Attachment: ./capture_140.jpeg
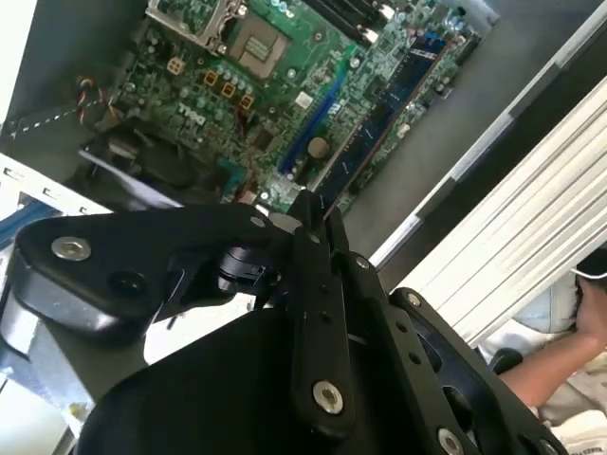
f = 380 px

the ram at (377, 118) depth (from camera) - 141 mm
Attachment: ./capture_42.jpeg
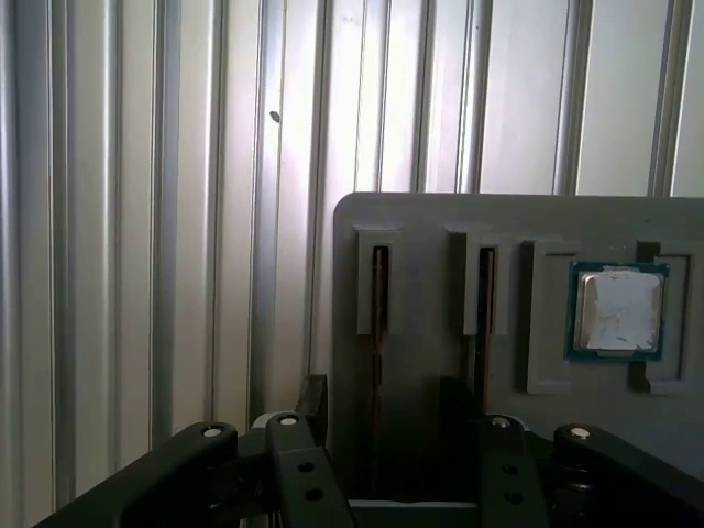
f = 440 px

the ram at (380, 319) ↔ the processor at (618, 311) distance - 88 mm
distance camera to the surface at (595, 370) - 172 mm
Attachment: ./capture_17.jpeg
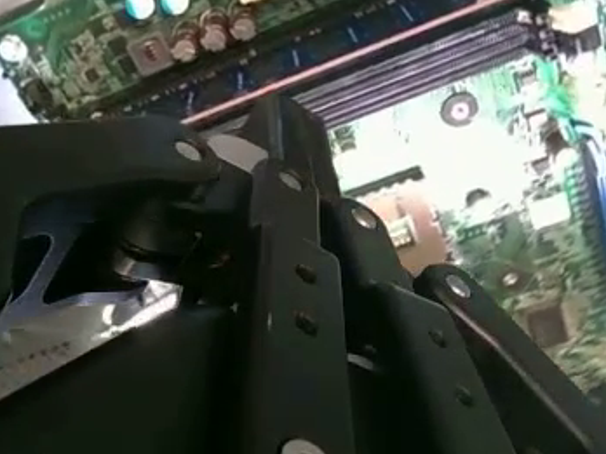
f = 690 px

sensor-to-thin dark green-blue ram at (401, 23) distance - 172 mm
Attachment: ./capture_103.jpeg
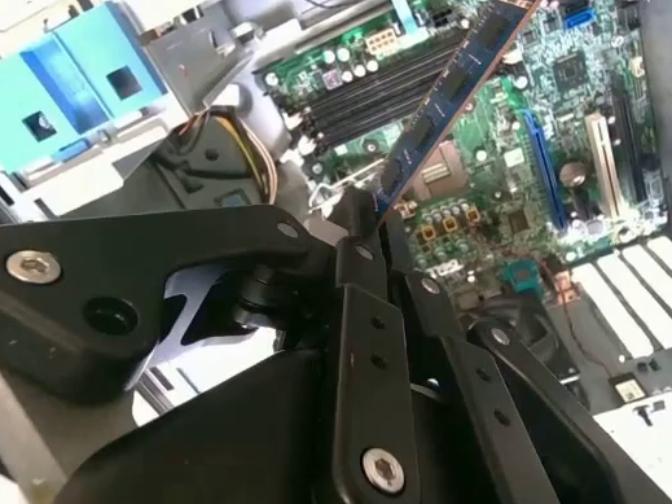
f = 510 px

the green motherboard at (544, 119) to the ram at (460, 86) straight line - 255 mm
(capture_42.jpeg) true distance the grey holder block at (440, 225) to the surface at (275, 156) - 70 mm
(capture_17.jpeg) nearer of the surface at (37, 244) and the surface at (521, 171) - The surface at (37, 244)
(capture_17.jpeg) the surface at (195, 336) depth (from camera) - 84 mm
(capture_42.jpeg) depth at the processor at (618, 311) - 158 mm
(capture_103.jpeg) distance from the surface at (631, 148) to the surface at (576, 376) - 177 mm
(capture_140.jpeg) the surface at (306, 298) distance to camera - 85 mm
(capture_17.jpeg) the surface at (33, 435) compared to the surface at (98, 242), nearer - The surface at (33, 435)
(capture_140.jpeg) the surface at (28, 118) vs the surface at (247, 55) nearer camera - The surface at (28, 118)
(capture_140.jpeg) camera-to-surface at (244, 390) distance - 66 mm
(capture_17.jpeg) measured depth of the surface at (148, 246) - 107 mm
